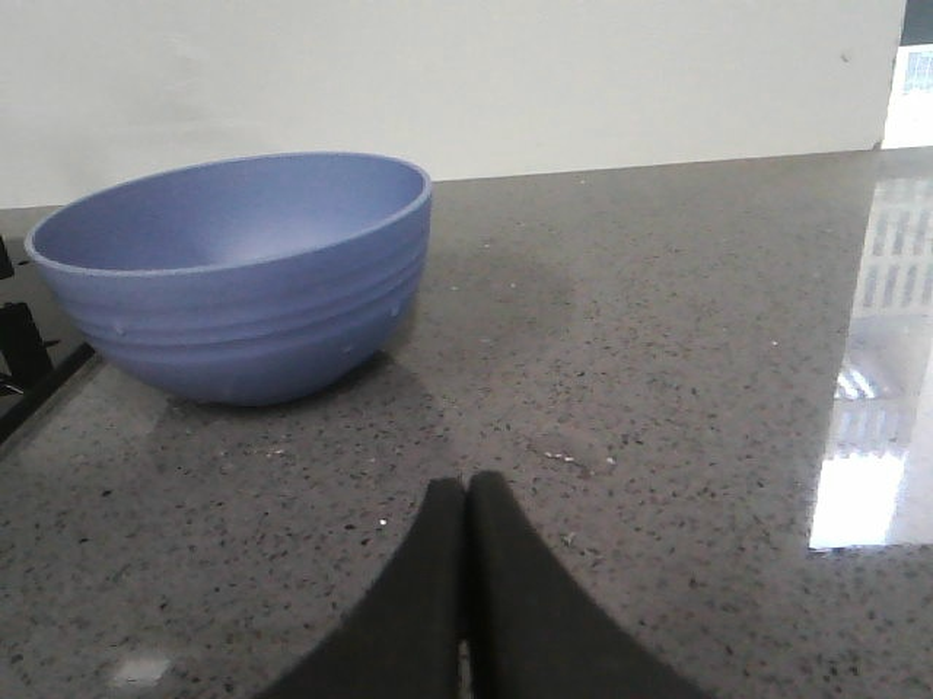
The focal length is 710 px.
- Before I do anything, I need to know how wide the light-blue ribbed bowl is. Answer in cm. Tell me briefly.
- roughly 12.4 cm
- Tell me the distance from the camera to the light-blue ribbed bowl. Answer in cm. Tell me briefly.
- 21.5 cm.
